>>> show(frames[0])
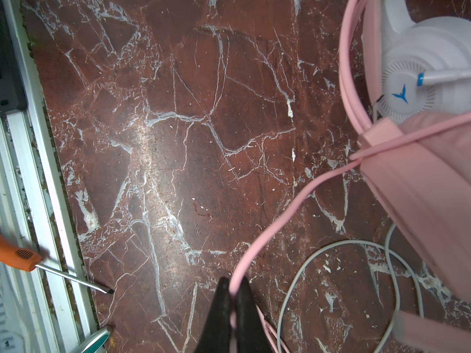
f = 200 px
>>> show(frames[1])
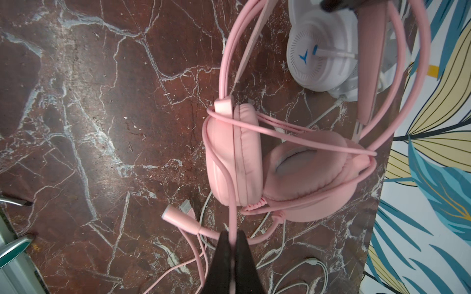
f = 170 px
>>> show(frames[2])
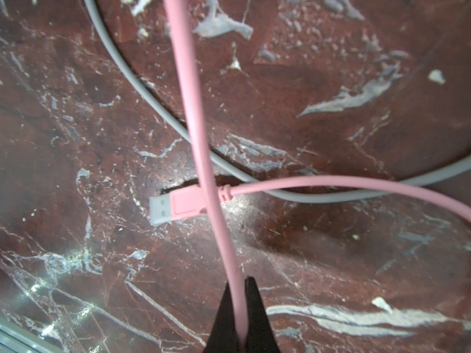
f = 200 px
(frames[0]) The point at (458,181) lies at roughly 9.3 centimeters from the camera.
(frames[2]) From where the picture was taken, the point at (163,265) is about 14.0 centimeters away.
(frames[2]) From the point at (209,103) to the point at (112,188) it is 8.6 centimeters.
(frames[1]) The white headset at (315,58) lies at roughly 20.1 centimeters from the camera.
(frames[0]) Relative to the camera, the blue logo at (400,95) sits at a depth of 20.0 centimeters.
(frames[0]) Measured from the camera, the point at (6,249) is 23.5 centimeters away.
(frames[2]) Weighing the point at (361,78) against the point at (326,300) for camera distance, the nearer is the point at (361,78).
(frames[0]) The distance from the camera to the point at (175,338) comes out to 26.5 centimeters.
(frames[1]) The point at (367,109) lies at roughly 16.3 centimeters from the camera.
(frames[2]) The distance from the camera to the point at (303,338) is 12.5 centimeters.
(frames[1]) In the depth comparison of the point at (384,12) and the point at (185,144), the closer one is the point at (384,12).
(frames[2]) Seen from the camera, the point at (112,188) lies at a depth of 13.2 centimeters.
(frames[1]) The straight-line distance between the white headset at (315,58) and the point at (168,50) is 18.5 centimeters.
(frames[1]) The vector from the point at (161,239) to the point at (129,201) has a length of 8.6 centimeters.
